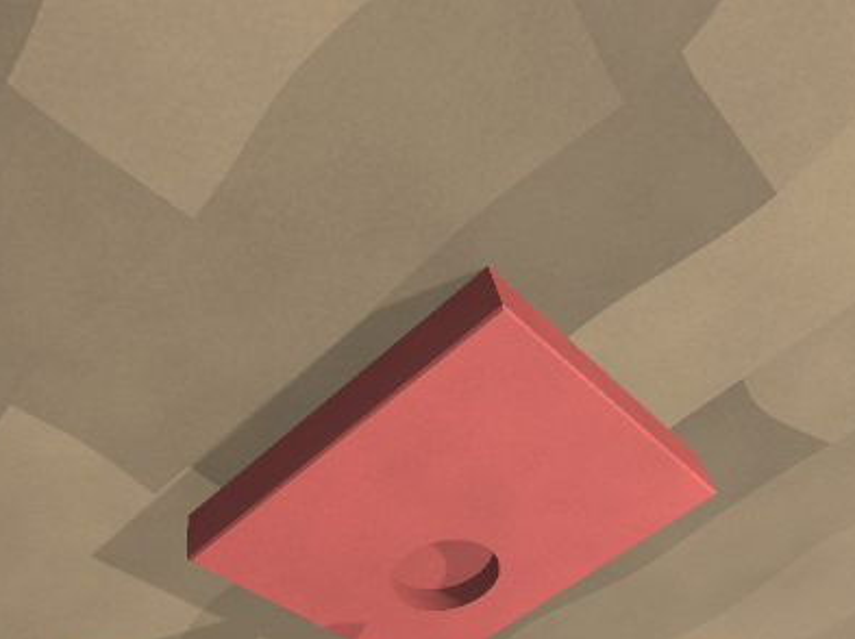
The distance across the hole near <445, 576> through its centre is 0.02 metres.
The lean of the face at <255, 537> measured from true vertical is 90 degrees.
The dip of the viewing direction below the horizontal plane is 52 degrees.
